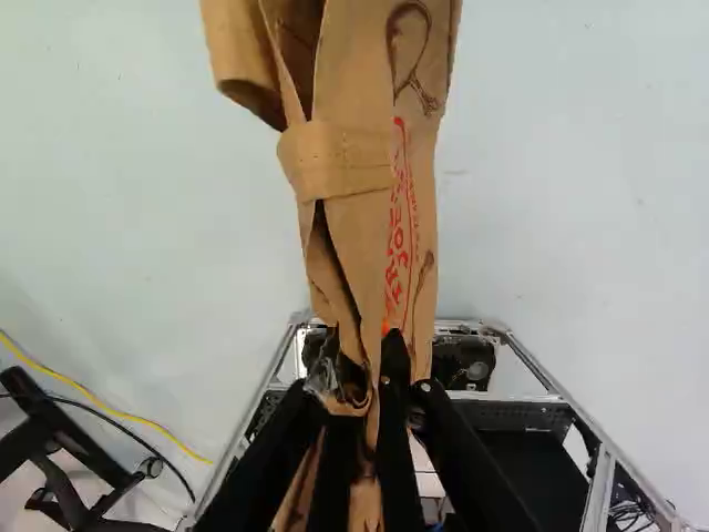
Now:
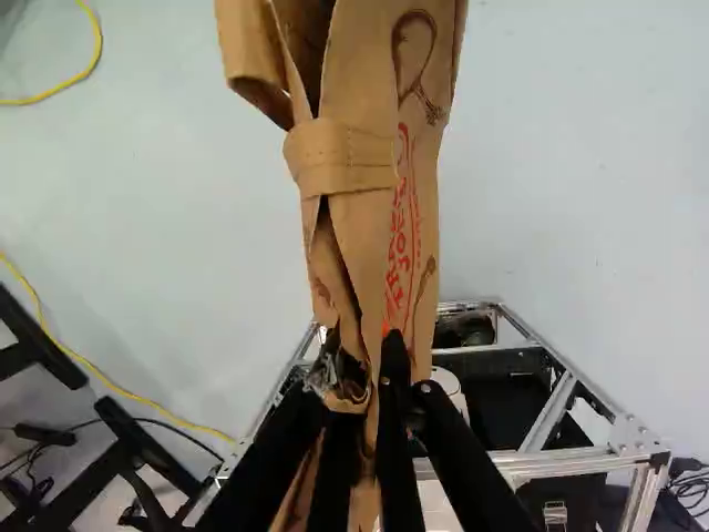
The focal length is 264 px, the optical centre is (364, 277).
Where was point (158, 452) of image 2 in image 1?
[78, 437]
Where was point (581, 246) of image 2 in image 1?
[594, 281]
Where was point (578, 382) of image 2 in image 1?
[618, 465]
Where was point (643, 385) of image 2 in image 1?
[610, 422]
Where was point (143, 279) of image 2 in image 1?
[71, 234]
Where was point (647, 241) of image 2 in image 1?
[656, 287]
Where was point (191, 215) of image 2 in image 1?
[145, 161]
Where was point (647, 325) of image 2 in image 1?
[631, 368]
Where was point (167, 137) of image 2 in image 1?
[126, 49]
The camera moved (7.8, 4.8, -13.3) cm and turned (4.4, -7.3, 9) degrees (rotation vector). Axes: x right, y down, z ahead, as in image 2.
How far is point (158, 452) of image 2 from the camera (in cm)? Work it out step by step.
Same point in image 1: (78, 437)
Lens distortion: too large to triangulate
Estimated depth ≈ 109.7 cm
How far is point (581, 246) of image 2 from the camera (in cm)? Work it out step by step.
Same point in image 1: (594, 281)
Lens distortion: small
Corrected for the turn = (594, 281) rotated by (-4.4, 7.3, -9) degrees = (660, 259)
Shift in x = 660 − 581 = 79 px
Pixels from centre = 660 − 364 = 296 px
Depth = (focal length × move right − pixels from centre × move ahead) / shift = (264 × 7.8 − 296 × (-13.3)) / 79 = (2059.2 − (-3936.8)) / 79 = 5996 / 79 = 75.9 cm
